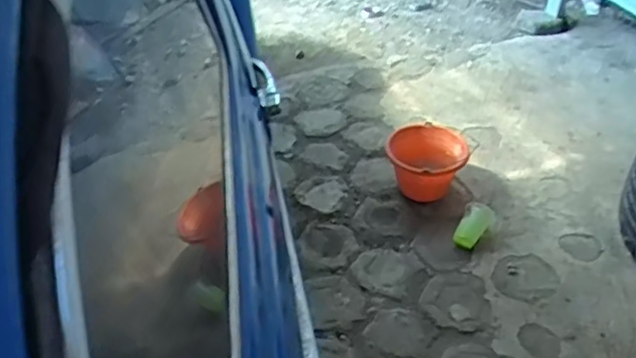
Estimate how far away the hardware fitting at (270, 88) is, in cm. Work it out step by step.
Edge pixels: (258, 59), (270, 107)
Actual size ≈ 8.1 cm
Size in the image = √((270 - 258)² + (107 - 59)²) = 49 px
Focal length ≈ 590 px
Distance from the camera = focal length × actual size / size in the image = 590 × 8.1 / 49 = 97.5 cm
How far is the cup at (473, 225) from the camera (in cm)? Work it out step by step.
Edge pixels: (484, 204), (464, 249)
Actual size ≈ 14.4 cm
Size in the image = √((484 - 464)² + (249 - 204)²) = 49 px
Distance from the camera = focal length × actual size / size in the image = 590 × 14.4 / 49 = 173.4 cm
